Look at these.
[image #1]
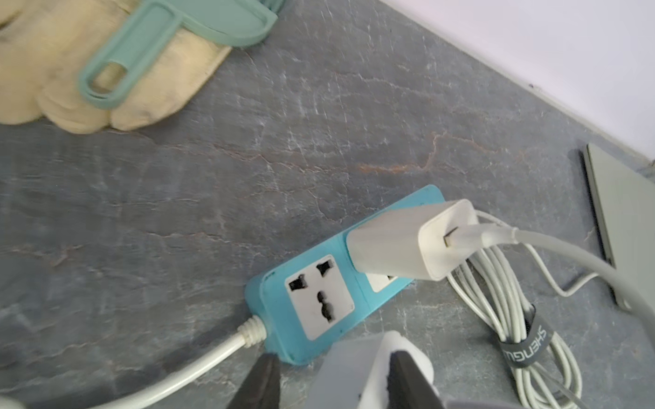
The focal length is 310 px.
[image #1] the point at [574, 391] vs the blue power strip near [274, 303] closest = the blue power strip near [274, 303]
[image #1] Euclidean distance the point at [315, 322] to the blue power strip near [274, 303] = 0.026 metres
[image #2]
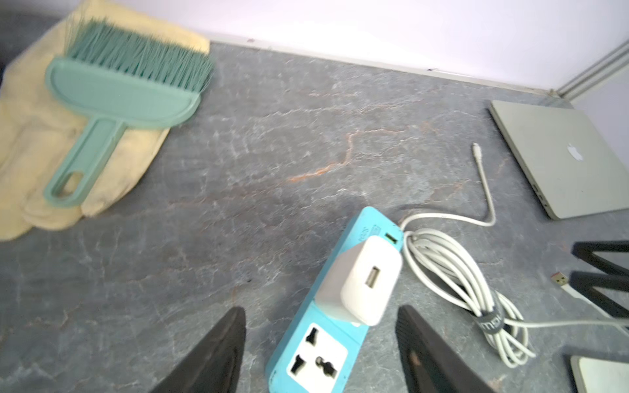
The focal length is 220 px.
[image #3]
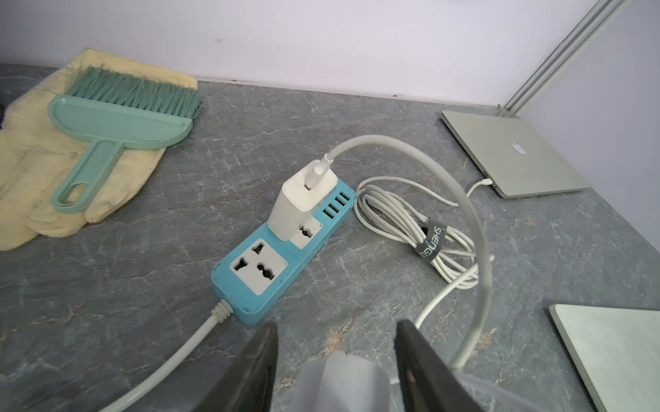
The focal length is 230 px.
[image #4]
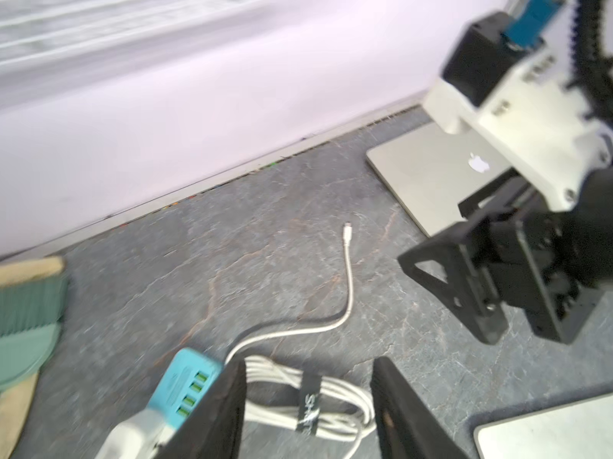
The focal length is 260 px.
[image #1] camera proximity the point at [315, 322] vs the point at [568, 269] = the point at [315, 322]
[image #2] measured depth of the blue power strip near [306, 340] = 0.161 metres
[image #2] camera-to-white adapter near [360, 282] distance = 0.127 metres
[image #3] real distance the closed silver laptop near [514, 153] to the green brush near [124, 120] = 0.644 metres
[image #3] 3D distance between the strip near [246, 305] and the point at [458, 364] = 0.199 metres
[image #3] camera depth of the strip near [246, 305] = 0.170 metres
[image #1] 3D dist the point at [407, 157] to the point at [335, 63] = 0.101 metres
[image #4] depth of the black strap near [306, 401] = 0.265 metres
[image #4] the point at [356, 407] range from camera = 0.291 metres
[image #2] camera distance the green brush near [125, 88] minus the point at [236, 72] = -0.066 metres
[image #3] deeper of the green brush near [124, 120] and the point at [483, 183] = the point at [483, 183]
